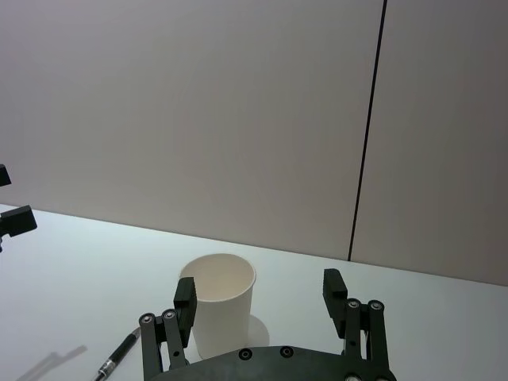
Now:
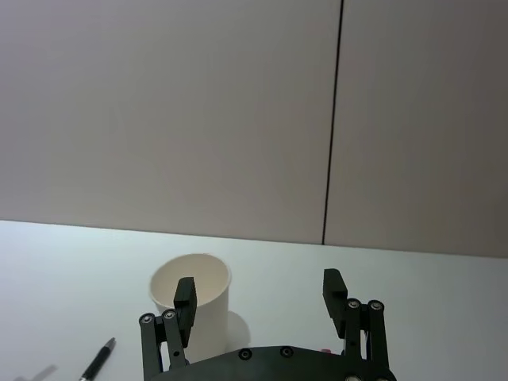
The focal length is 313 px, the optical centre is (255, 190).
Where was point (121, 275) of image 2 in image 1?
[151, 271]
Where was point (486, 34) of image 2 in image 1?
out of view
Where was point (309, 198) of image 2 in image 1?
[338, 211]
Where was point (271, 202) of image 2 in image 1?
[301, 213]
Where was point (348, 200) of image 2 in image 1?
[378, 217]
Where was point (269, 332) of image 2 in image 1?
[288, 340]
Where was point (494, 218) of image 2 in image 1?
out of view
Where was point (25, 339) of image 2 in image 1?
[62, 318]
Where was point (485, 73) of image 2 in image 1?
out of view
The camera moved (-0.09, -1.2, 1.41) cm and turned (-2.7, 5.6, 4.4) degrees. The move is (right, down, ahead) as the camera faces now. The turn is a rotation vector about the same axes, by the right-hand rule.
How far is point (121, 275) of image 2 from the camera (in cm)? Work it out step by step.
Same point in image 1: (151, 271)
Lens distortion: small
With the camera's turn undone = (151, 271) rotated by (2.7, -5.6, -4.4) degrees = (124, 267)
Parallax in y = 267 − 275 = -8 px, too small to triangulate
Estimated depth ≈ 55.2 cm
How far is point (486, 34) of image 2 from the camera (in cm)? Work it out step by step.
Same point in image 1: out of view, so can't triangulate
Estimated depth ≈ 43.2 cm
